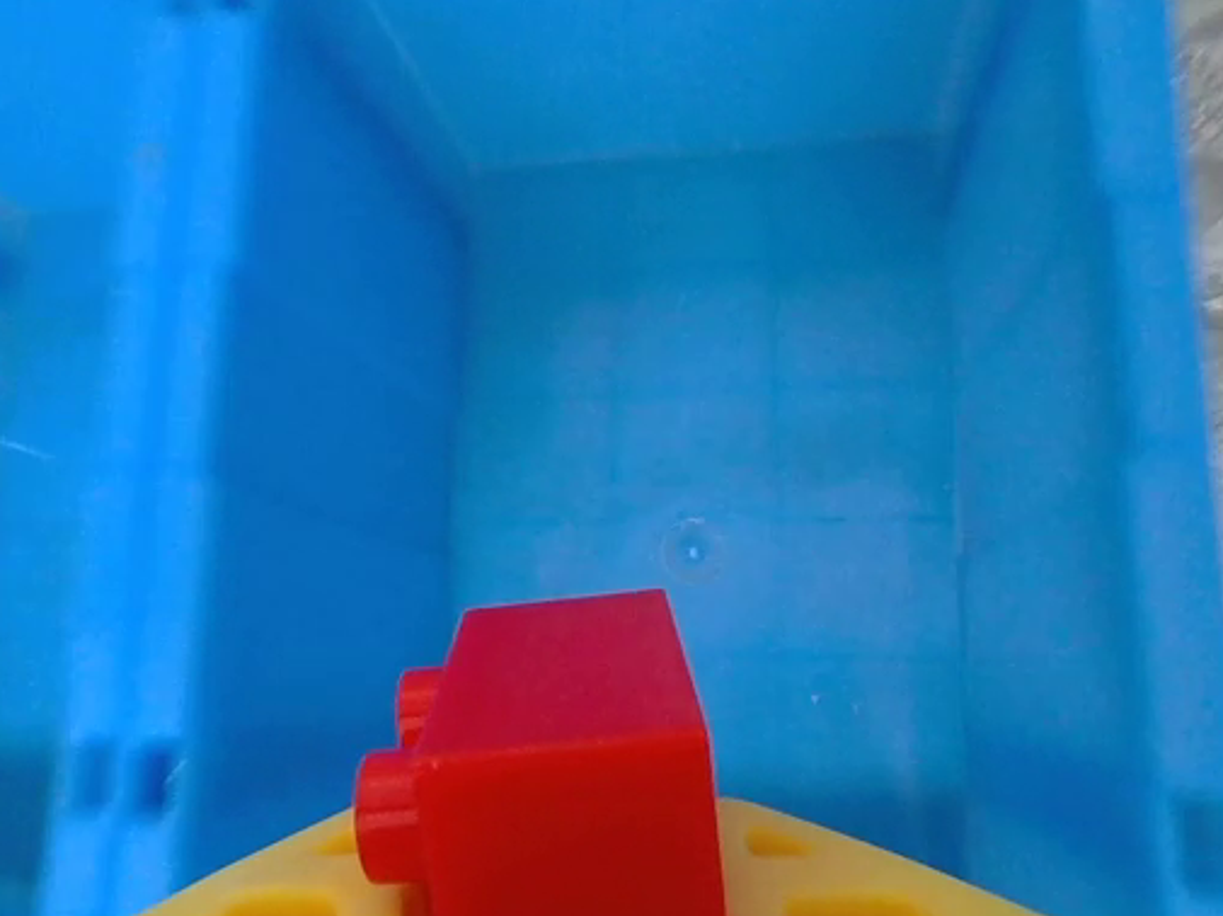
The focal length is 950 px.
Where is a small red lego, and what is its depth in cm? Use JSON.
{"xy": [541, 800], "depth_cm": 5.7}
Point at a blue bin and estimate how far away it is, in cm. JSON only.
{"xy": [303, 284], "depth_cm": 18.0}
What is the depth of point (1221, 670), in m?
0.113
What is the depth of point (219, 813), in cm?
15.1
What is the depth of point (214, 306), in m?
0.155
